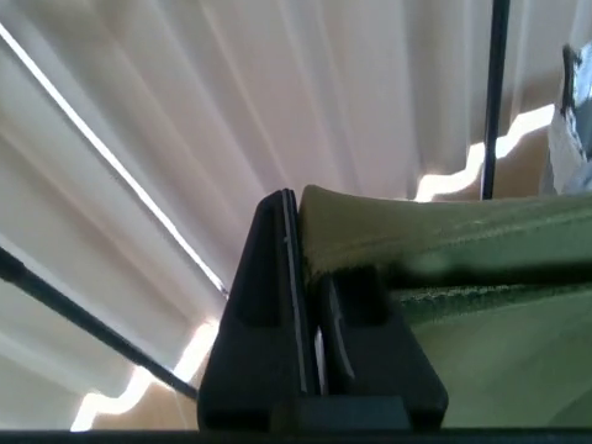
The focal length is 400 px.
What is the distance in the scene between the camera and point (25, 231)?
704 mm

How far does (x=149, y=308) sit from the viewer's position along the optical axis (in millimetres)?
1005

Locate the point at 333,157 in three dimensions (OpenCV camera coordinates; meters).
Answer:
(0.084, -0.155, 0.978)

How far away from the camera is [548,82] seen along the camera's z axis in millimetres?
1229

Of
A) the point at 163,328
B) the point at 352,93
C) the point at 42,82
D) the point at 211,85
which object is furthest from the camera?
the point at 163,328

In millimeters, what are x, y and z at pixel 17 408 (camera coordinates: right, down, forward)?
(-717, 483, 990)

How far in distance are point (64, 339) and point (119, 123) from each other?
1.871 ft

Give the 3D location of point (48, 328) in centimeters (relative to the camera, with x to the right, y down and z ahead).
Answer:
(-56.3, 24.3, 88.1)

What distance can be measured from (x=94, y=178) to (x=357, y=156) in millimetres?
610

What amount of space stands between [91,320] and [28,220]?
297mm

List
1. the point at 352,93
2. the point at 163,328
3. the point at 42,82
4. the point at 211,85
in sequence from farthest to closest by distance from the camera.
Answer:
the point at 163,328 → the point at 352,93 → the point at 211,85 → the point at 42,82

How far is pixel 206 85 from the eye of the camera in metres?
0.714

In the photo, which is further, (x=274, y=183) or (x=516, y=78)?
(x=516, y=78)

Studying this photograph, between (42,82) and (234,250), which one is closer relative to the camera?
(42,82)

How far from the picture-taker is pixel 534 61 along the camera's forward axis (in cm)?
113.8

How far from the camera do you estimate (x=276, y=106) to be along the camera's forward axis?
825 millimetres

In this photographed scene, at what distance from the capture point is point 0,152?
0.632 metres

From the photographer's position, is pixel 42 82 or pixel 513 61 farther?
pixel 513 61

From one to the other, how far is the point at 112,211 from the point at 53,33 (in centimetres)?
33.6

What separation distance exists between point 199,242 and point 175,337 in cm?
35.4

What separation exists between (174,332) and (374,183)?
68.3 centimetres

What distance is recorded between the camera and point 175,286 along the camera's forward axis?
0.996m

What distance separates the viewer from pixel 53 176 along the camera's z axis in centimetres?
69.9
